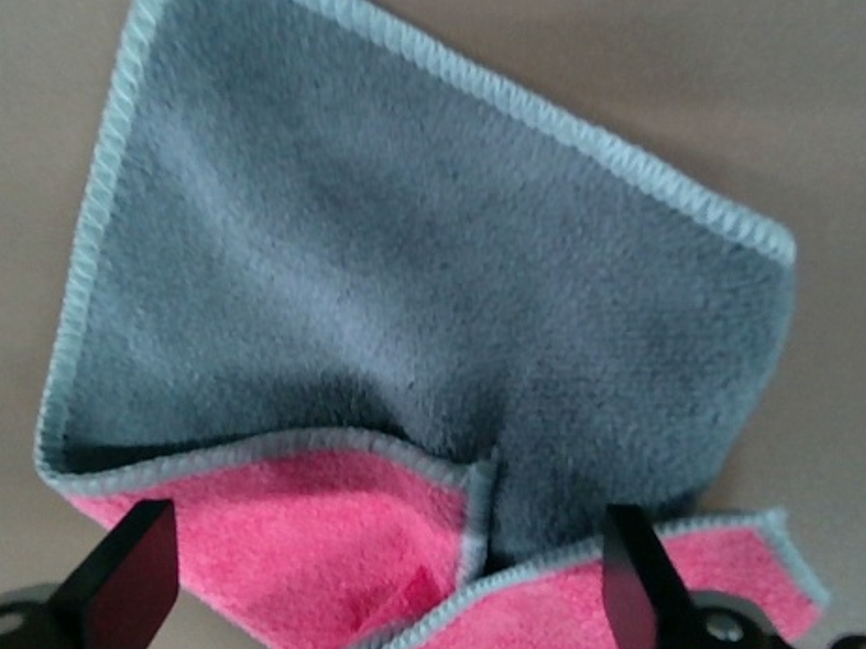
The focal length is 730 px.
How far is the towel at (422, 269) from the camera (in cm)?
14.6
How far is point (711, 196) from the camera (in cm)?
13.6
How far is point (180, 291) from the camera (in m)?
0.156
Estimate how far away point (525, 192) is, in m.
0.146
